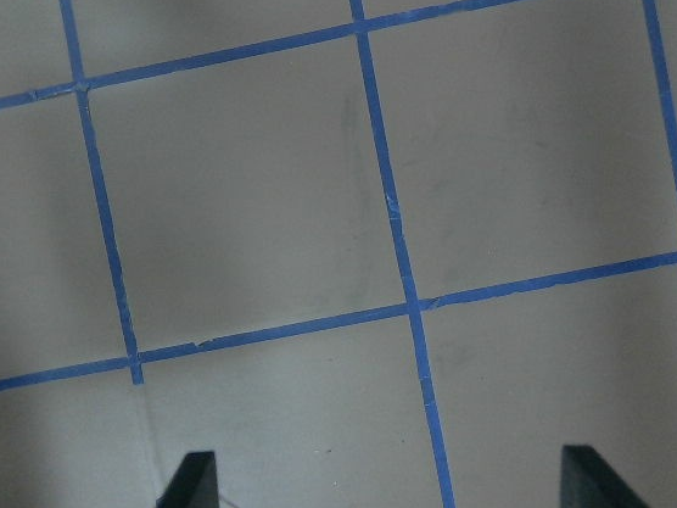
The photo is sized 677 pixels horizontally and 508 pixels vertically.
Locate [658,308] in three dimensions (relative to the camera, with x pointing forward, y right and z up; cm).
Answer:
(47.4, 26.9, -4.6)

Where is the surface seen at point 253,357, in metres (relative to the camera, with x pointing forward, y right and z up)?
(0.489, -0.073, -0.089)

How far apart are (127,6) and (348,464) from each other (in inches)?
17.13

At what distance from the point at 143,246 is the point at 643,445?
0.461 meters

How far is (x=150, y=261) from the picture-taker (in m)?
0.490

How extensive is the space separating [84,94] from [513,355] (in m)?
0.428

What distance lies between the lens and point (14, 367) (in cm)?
49.8

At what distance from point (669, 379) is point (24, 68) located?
2.002ft

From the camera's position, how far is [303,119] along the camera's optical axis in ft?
1.574

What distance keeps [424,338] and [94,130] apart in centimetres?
33.3

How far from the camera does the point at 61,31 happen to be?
0.485 metres

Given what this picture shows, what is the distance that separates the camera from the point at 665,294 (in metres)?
0.473

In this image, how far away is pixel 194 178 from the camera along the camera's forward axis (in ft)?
1.593

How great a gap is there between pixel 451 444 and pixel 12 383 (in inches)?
15.21

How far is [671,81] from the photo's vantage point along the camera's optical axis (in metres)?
0.466

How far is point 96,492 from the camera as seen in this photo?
0.499 meters

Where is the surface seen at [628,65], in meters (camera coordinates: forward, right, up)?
(0.467, 0.241, 0.157)

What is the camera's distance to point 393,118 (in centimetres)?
47.7
